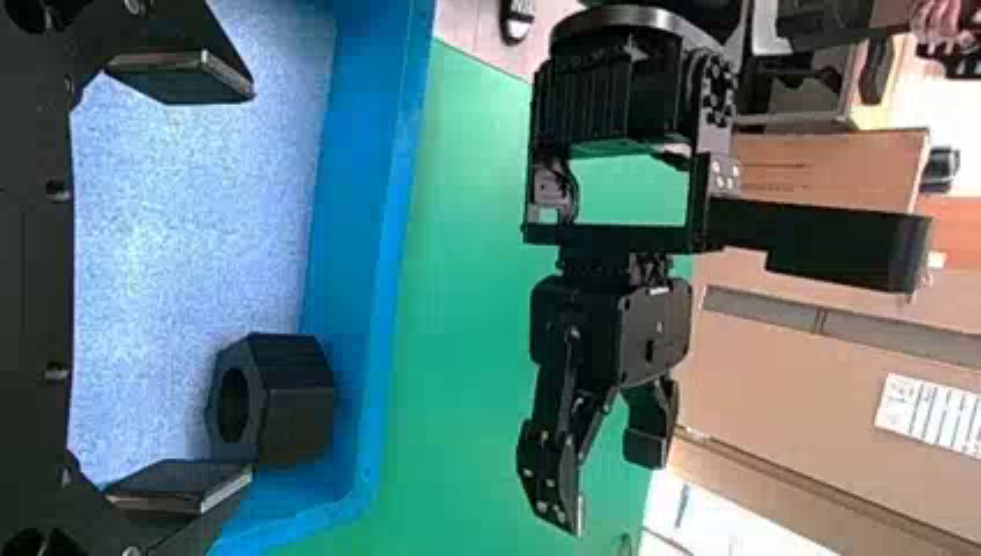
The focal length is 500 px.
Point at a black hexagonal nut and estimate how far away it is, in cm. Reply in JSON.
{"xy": [274, 397], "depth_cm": 30.1}
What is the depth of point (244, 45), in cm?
33.2
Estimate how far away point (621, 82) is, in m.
0.235
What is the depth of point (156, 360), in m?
0.326
